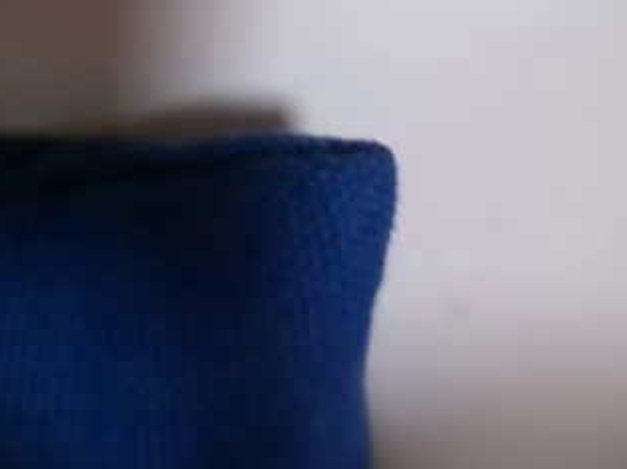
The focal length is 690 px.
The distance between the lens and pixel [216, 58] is 10.9 centimeters.
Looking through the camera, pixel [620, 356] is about 14.5 centimeters away.
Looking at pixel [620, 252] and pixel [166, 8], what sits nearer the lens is pixel [166, 8].
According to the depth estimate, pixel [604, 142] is 12.0 centimeters from the camera.
